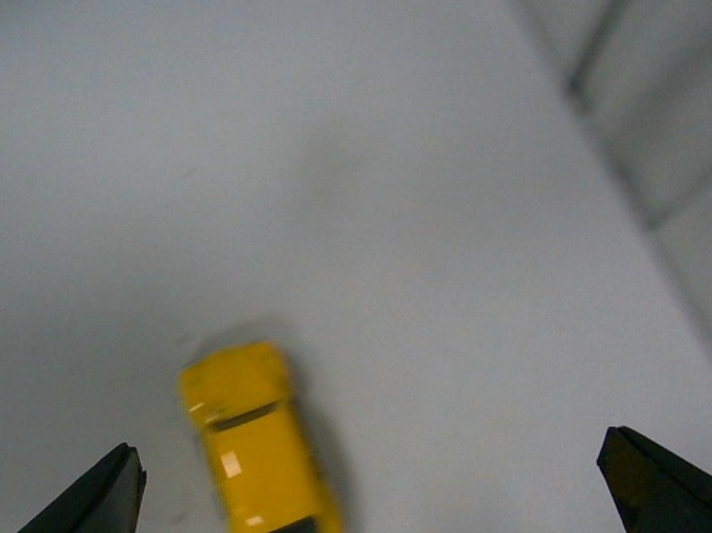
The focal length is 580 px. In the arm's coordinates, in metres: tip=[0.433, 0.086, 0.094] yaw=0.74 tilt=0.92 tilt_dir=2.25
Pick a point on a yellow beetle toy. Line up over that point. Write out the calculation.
Yellow beetle toy: at (261, 464)
Going straight down, the gripper lands at: (288, 512)
Gap right in the image ≈ -0.012 m
Gap up in the image ≈ 0.019 m
Image right, in the arm's axes = (cos(yaw), sin(yaw)) = (cos(0.74), sin(0.74)) = (0.738, 0.674)
Image up, in the arm's axes = (-sin(yaw), cos(yaw)) = (-0.674, 0.738)
Move = gap right × image right + gap up × image up = -0.012 × (0.738, 0.674) + 0.019 × (-0.674, 0.738) = (-0.022, 0.006) m
New position = tip + move = (0.433, 0.086) + (-0.022, 0.006) = (0.411, 0.092) m
Length of the move = √((-0.022)² + 0.006²) = 0.023 m
Lined up before the move (within 0.02 m)? 0.023 ≥ 0.02, so no
